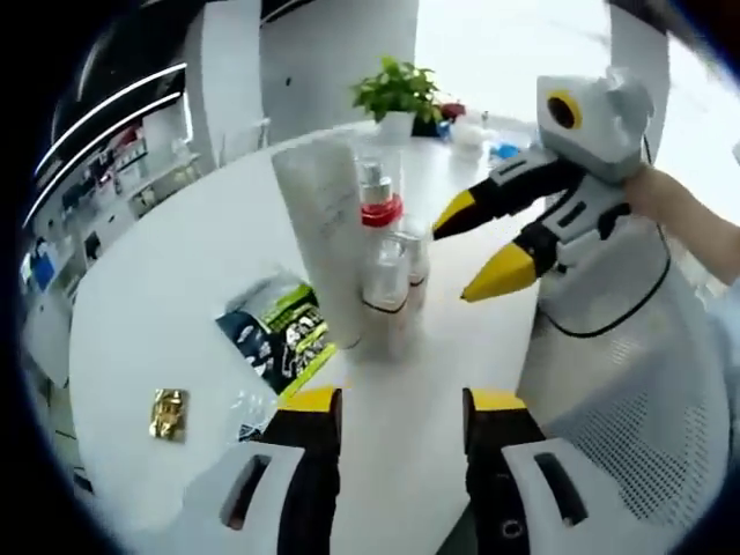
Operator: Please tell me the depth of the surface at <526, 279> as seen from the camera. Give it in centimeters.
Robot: 13 cm
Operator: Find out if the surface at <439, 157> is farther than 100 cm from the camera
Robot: no
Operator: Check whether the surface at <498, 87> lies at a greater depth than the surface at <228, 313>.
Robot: yes
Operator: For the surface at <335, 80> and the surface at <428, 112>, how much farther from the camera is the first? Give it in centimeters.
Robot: 104 cm
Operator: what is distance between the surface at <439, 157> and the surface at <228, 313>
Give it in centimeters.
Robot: 71 cm
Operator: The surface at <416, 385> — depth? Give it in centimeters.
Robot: 20 cm
